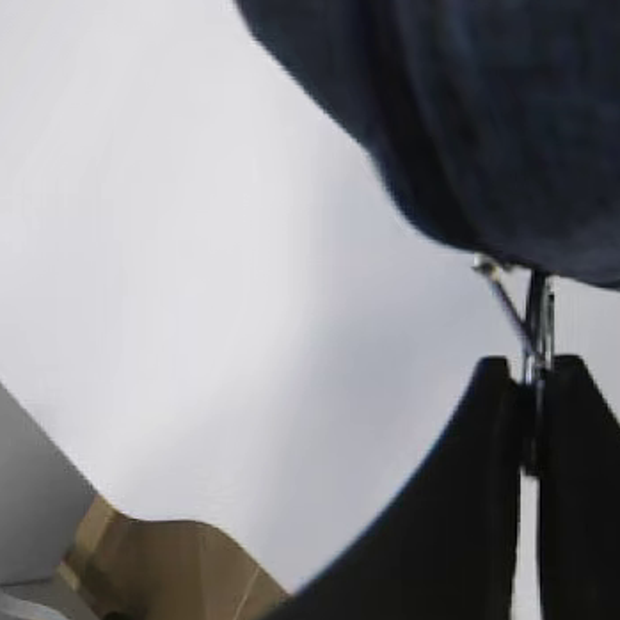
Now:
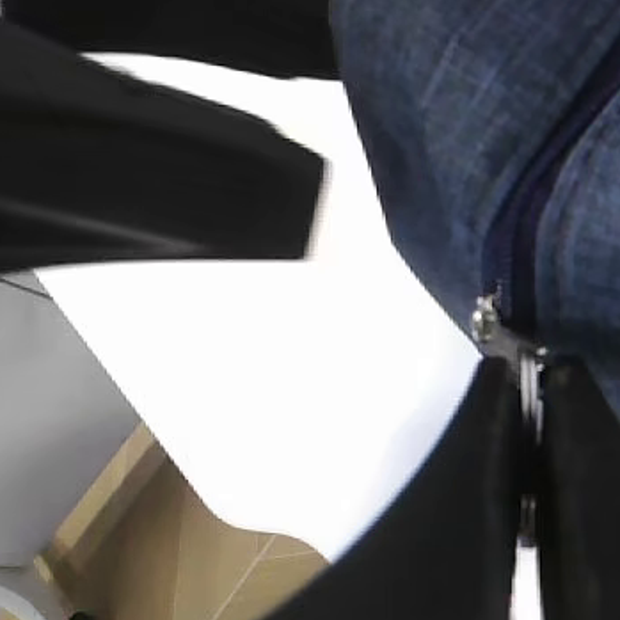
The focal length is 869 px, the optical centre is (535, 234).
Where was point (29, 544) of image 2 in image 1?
[46, 554]
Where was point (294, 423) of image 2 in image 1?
[161, 396]
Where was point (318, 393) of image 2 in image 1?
[183, 356]
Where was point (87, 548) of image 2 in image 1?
[110, 548]
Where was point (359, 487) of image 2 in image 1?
[237, 456]
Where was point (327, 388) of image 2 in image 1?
[191, 348]
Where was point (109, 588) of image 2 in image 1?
[137, 584]
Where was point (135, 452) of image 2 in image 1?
hidden
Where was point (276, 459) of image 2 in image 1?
[148, 440]
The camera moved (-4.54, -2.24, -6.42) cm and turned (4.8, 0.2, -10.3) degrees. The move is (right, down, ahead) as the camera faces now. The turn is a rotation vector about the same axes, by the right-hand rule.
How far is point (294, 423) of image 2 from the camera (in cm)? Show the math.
Same point in image 1: (161, 396)
Lens distortion: small
Without the rotation = (161, 396) rotated by (-4.8, -0.2, 10.3) degrees = (121, 401)
Disparity in x = 121 - 294 = -173 px
Pixels from centre = 121 - 535 = -414 px
Depth = (focal length * move right - pixels from centre * move ahead) / disparity = (869 * (-4.54) - (-414) * (-6.42)) / (-173) = (-3945.26 - 2657.88) / (-173) = -6603.14 / (-173) = 38.2 cm
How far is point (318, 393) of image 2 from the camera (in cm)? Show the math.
Same point in image 1: (183, 356)
Lens distortion: small
Without the rotation = (183, 356) rotated by (-4.8, -0.2, 10.3) degrees = (152, 365)
Disparity in x = 152 - 318 = -166 px
Pixels from centre = 152 - 535 = -383 px
Depth = (focal length * move right - pixels from centre * move ahead) / disparity = (869 * (-4.54) - (-383) * (-6.42)) / (-166) = (-3945.26 - 2458.86) / (-166) = -6404.12 / (-166) = 38.6 cm
